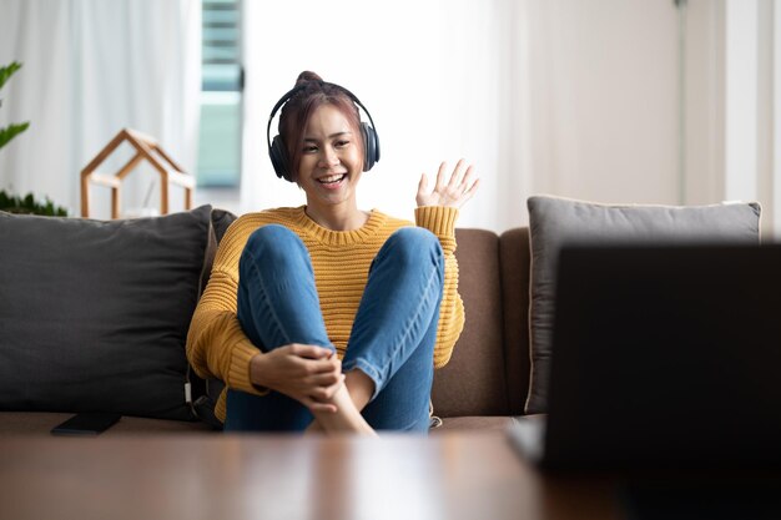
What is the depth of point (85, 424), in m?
1.529
